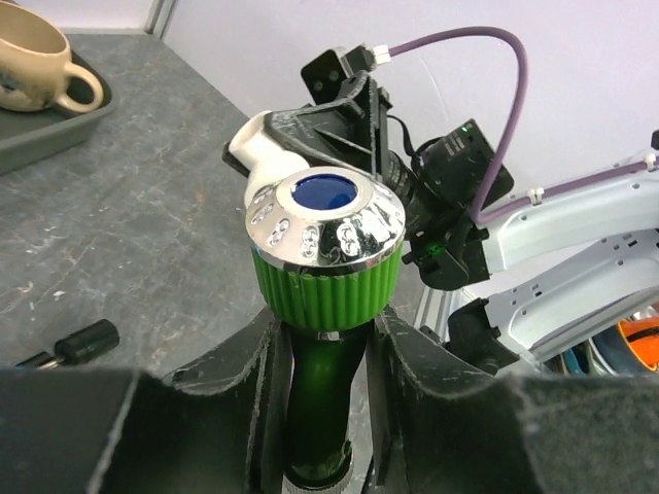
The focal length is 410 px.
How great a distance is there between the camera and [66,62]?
1.433 feet

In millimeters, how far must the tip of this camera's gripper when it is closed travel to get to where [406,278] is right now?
605

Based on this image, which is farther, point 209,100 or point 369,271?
point 209,100

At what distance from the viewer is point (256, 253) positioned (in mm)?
92

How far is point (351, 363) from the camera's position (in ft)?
0.375

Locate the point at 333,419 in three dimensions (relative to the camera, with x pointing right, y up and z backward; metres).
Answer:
(-0.001, -0.051, -0.120)

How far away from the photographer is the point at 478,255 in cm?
37.6

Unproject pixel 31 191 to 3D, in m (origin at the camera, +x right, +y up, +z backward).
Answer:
(-0.311, 0.058, -0.408)

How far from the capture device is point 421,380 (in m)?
0.070

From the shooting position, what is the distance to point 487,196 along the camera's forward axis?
13.53 inches

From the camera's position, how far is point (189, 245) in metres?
0.487

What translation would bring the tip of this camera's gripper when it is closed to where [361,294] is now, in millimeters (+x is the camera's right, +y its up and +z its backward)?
(8, 8, 57)

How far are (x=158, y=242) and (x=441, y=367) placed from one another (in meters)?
0.445

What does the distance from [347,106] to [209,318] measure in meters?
0.278

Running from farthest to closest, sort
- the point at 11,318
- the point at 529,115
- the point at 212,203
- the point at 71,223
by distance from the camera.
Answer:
1. the point at 529,115
2. the point at 212,203
3. the point at 71,223
4. the point at 11,318

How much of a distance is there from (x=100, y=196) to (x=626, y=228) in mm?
539

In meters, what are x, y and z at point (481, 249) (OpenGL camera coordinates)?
(0.135, -0.001, -0.372)

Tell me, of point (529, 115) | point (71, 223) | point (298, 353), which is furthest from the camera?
point (529, 115)

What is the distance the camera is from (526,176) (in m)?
0.698

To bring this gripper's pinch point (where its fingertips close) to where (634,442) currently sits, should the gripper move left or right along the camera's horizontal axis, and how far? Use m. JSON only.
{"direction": "right", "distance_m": 0.025}

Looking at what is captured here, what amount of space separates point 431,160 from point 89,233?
0.351 meters

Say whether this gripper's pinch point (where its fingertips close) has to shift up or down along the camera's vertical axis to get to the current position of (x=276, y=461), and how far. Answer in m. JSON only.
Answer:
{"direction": "down", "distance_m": 0.028}

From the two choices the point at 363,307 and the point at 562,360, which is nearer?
the point at 363,307

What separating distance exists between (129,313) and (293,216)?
0.363 m

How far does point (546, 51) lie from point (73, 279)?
700 millimetres

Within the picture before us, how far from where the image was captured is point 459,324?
521 millimetres

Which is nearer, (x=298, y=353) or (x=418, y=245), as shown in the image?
(x=298, y=353)
